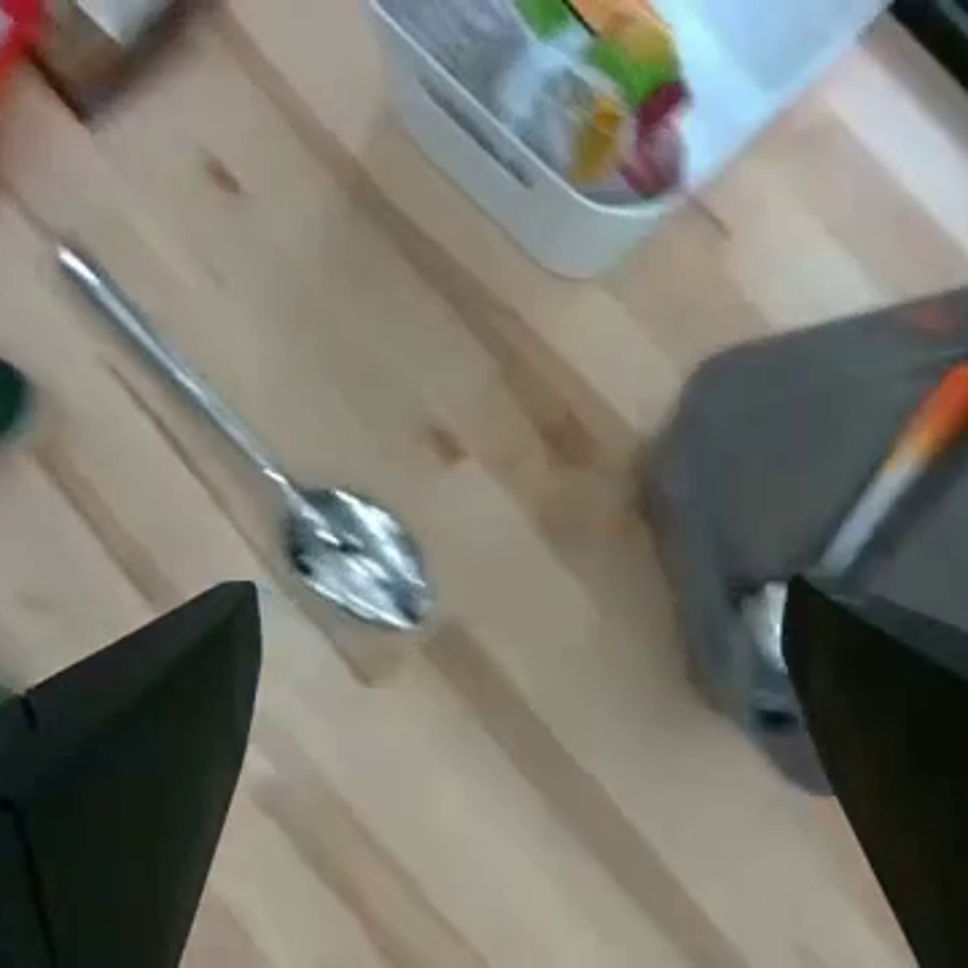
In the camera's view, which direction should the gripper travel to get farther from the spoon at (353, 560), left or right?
right

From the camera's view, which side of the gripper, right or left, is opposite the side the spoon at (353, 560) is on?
right

